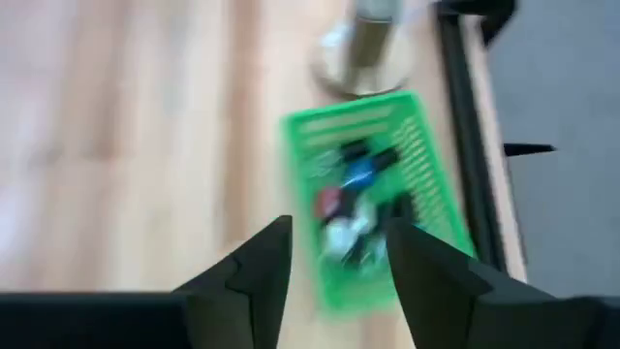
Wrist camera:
Looking through the camera, point (x=372, y=285) is about 25.8 centimetres away.
As far as I can tell, point (x=439, y=86) is 31.8 centimetres from the camera.
Point (x=121, y=79) lies at roughly 32.3 centimetres from the camera.
The camera is separated from point (x=444, y=24) by 32.1 centimetres.
Comparing how far point (x=582, y=304) and point (x=429, y=78) are from the camera, the nearer is point (x=582, y=304).
From the viewpoint of this photo, point (x=156, y=131) is 30.8 centimetres away.
The direct distance between point (x=439, y=86) and point (x=429, y=78) works out to 1.3 centimetres.
